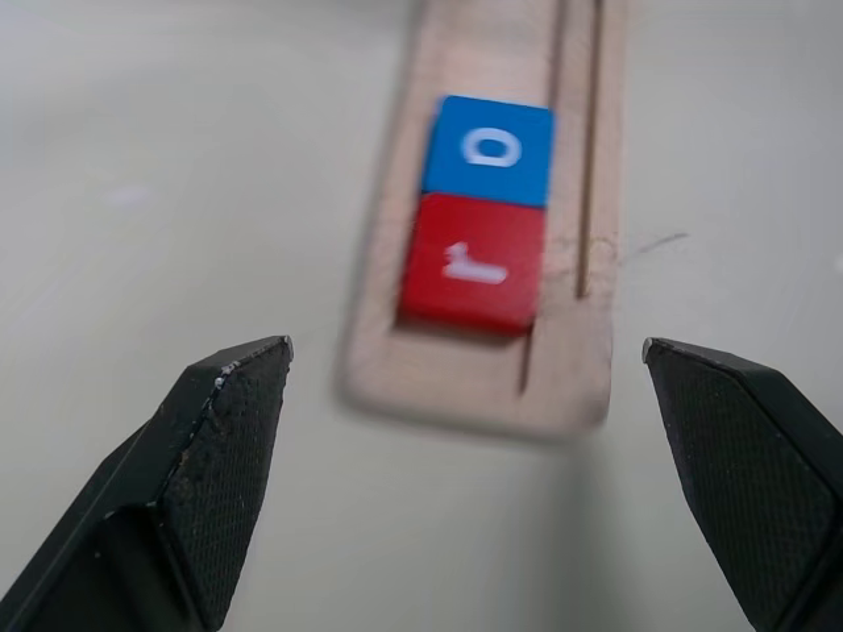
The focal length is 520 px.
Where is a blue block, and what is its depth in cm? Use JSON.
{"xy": [490, 145], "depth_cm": 12.9}
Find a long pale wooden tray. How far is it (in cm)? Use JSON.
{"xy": [551, 53], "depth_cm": 14.6}
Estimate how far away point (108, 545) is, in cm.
5.5
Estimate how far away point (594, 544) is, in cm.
10.1
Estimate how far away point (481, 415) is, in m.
0.110
